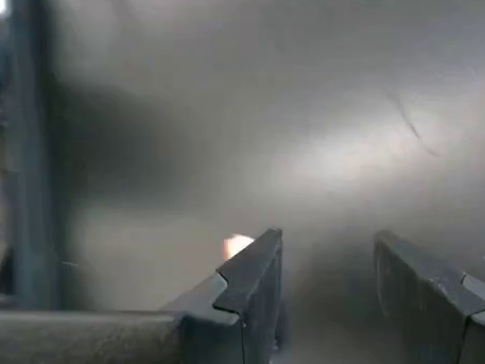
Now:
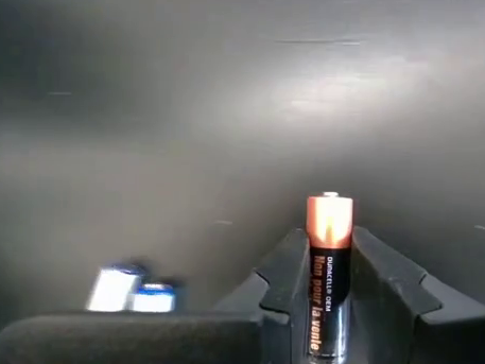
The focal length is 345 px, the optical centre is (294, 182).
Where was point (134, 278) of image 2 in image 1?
hidden
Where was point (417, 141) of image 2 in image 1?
[433, 198]
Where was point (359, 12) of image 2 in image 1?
[378, 104]
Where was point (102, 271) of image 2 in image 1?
hidden
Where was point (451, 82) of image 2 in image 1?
[454, 151]
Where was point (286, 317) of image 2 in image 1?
on the gripper
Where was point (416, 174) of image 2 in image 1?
[435, 224]
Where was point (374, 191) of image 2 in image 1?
[402, 239]
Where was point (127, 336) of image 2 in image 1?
on the gripper
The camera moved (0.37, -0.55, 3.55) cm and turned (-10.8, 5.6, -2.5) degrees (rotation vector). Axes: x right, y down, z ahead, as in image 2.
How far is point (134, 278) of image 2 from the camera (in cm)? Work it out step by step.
Match in image 1: hidden, so can't triangulate
Depth by eye ≈ 12.7 cm
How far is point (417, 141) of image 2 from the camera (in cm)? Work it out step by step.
Match in image 1: (433, 198)
Lens distortion: small
With the camera's turn undone = (433, 198) rotated by (10.8, -5.6, 2.5) degrees = (397, 138)
Shift in x = 397 - 417 = -20 px
Pixels from centre = 397 - 294 = 103 px
Depth = (focal length * move right - pixels from centre * move ahead) / shift = (345 * 0.37 - 103 * 3.55) / (-20) = (127.65 - 365.65) / (-20) = -238 / (-20) = 11.9 cm
